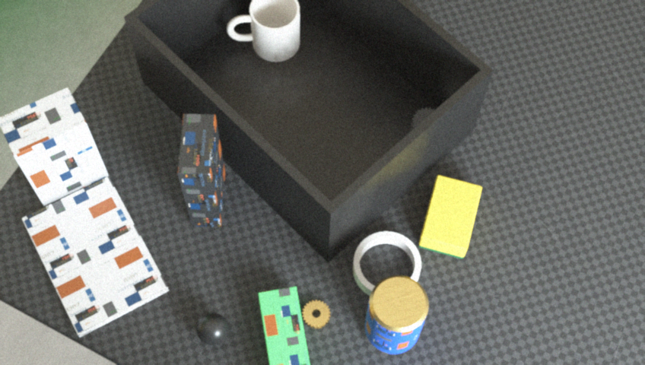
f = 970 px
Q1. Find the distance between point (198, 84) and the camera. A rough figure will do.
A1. 1.3 meters

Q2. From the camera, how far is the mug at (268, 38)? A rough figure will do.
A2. 1.4 meters

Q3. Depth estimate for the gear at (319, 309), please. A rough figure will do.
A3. 1.3 meters

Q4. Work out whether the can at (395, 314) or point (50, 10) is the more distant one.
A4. Point (50, 10)

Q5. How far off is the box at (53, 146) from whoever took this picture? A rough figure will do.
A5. 1.3 meters

